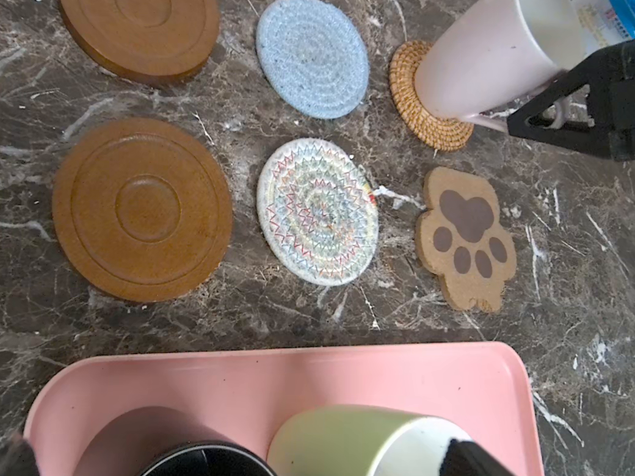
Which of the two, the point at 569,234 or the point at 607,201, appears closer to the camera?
the point at 569,234

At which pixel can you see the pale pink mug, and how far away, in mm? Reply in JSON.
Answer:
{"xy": [483, 58], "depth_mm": 336}

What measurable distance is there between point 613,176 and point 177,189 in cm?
55.4

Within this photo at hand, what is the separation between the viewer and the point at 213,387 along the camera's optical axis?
0.800ft

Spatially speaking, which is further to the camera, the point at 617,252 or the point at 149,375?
the point at 617,252

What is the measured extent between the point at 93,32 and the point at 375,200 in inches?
9.41

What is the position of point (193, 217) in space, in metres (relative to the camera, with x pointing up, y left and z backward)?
(0.012, 0.080, -0.252)

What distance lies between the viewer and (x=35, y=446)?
0.182m

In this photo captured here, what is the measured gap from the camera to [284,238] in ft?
0.947

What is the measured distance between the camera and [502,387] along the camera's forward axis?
1.262ft

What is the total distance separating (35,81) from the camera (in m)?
0.220

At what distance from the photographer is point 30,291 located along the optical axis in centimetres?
19.9

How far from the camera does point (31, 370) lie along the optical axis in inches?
7.60

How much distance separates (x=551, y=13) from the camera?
0.357 metres

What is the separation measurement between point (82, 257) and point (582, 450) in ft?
1.515

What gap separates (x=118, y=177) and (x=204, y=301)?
0.295 ft

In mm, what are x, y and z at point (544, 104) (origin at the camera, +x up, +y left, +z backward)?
(89, -155, -325)

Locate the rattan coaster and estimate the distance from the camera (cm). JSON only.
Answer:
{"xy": [414, 121], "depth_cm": 39.4}
